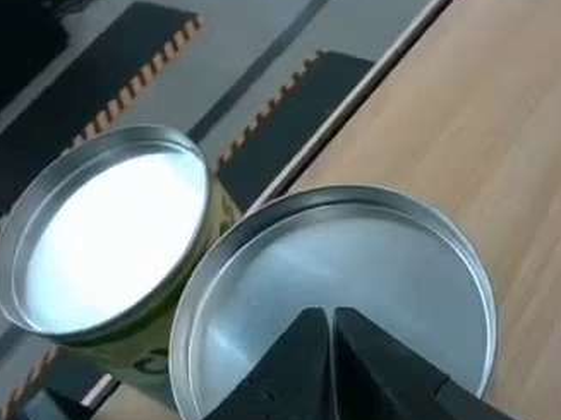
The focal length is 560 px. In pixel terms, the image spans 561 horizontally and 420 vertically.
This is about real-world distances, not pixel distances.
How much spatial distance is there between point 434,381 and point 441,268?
2.04 inches

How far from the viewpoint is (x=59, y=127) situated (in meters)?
2.086

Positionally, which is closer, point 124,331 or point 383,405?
point 383,405

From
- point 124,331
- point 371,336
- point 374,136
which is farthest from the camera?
point 374,136

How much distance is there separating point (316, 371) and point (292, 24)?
6.610 ft

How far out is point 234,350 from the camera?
0.417 feet

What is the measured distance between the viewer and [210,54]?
6.672ft

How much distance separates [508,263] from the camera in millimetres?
206

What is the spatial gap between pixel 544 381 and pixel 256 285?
0.361 feet

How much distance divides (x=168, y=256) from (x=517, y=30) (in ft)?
0.723

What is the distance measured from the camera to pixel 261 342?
0.126 m

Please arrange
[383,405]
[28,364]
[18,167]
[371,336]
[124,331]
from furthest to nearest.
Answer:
[18,167], [28,364], [124,331], [371,336], [383,405]

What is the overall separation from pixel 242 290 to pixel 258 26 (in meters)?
2.020

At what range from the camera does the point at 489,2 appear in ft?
0.942

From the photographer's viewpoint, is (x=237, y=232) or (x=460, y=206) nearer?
(x=237, y=232)

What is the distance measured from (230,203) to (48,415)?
0.110 metres

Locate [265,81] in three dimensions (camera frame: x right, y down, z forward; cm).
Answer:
(-5.1, -42.3, 185.6)

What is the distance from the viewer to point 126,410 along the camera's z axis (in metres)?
0.223

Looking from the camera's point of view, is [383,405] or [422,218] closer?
[383,405]

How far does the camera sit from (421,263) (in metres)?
0.124

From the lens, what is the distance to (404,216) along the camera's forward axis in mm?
130

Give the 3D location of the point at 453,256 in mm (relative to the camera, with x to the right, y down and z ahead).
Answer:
(38, 10, 122)

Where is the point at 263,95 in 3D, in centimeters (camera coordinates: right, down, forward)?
(-5.5, -37.0, 182.0)
